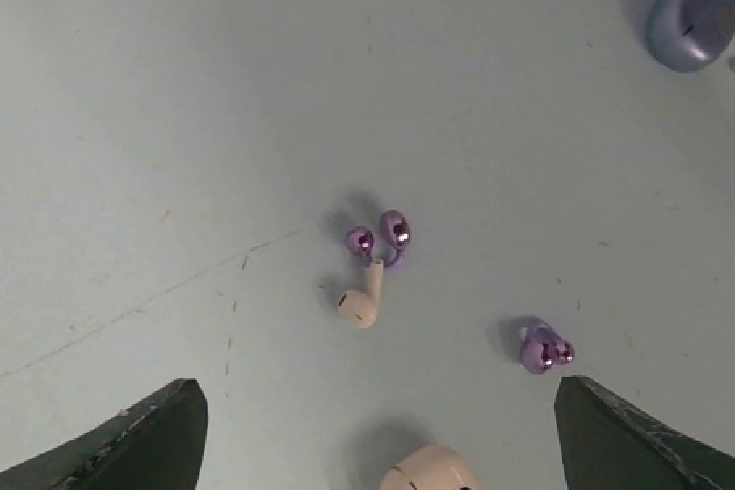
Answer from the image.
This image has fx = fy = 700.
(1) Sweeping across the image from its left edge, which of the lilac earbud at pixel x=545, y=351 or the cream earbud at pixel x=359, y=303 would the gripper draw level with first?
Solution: The cream earbud
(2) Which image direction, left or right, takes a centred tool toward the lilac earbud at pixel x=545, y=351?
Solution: Right
